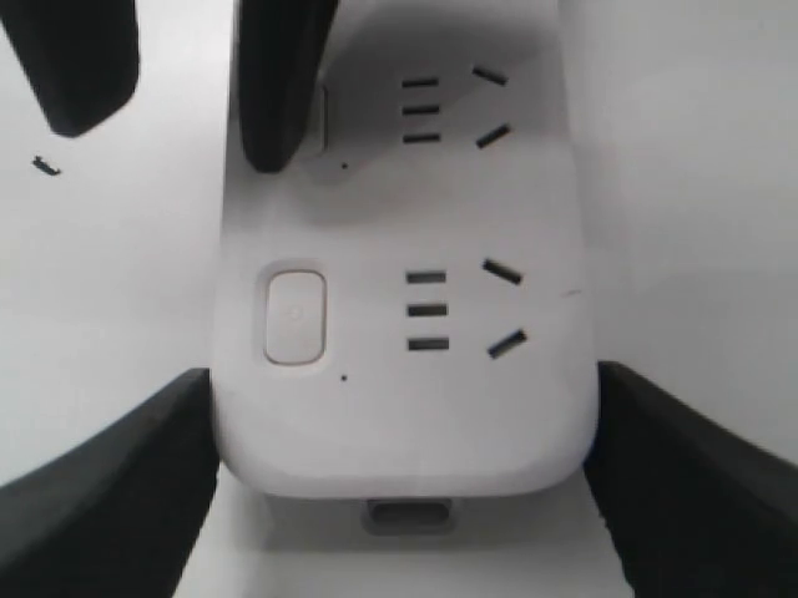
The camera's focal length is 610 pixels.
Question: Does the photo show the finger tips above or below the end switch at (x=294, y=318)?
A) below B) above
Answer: A

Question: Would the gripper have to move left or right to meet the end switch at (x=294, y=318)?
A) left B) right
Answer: A

